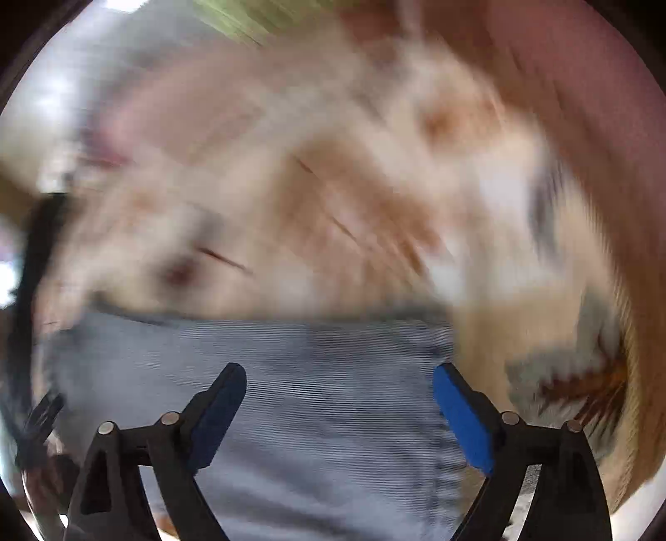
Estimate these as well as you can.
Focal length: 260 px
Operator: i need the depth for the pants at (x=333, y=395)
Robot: roughly 14.1 cm
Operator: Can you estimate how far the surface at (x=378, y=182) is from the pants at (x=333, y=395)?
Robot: roughly 15.8 cm
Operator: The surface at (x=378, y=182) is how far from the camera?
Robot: roughly 18.8 cm
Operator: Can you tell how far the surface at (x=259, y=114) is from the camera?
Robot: roughly 27.2 cm
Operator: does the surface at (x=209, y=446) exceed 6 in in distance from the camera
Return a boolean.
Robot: false
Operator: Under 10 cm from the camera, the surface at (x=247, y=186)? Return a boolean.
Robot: false
